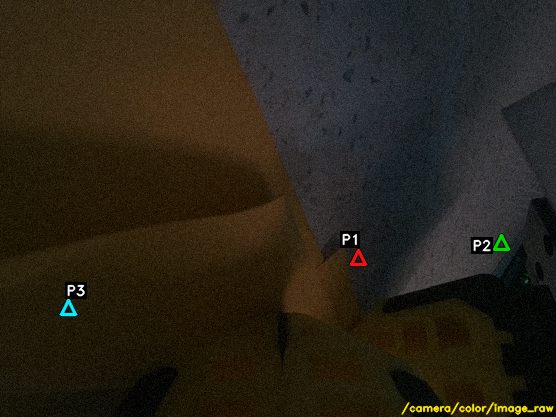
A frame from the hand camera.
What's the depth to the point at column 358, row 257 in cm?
It's 11.7 cm away.
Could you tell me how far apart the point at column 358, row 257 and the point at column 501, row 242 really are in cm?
approx 23.9 cm
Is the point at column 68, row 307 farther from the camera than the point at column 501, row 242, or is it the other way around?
I'd go with the point at column 501, row 242.
